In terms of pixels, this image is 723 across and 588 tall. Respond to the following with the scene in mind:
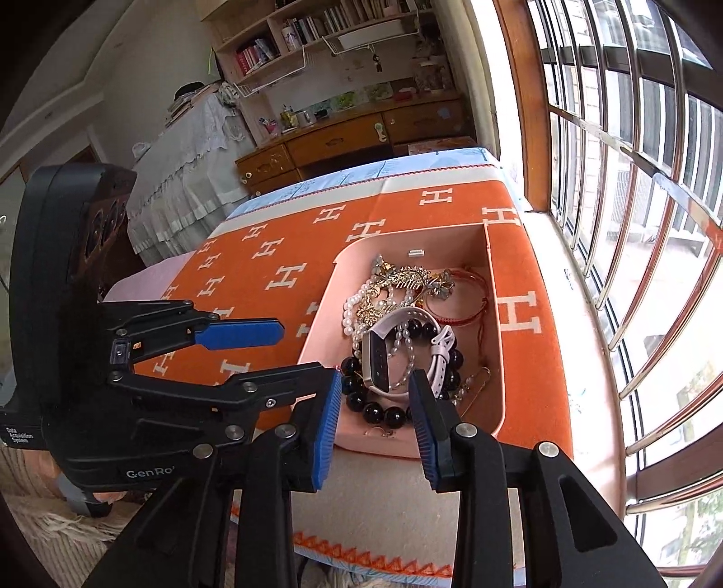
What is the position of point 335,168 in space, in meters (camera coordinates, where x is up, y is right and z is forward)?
(0.699, -0.189, 1.216)

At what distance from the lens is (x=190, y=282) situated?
45.6cm

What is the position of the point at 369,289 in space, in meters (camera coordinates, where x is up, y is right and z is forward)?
(0.021, -0.004, 0.265)

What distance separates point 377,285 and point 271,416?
0.497ft

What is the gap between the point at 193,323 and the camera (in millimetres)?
139

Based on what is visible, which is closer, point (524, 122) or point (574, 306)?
point (574, 306)

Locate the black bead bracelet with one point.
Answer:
(384,412)

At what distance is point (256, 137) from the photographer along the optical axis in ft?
4.416

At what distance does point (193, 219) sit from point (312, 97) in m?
1.079

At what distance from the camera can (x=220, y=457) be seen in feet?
0.214

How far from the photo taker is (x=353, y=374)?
0.662 feet

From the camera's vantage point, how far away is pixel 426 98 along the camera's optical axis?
88.4cm

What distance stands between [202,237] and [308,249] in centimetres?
161.1

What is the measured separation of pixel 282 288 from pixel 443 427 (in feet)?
0.947

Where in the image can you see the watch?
(377,367)

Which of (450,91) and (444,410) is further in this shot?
(450,91)

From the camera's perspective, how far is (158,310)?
12.6 cm

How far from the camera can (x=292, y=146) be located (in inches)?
44.28

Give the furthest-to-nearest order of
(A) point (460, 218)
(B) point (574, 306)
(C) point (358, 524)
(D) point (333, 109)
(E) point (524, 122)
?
(D) point (333, 109)
(E) point (524, 122)
(B) point (574, 306)
(A) point (460, 218)
(C) point (358, 524)
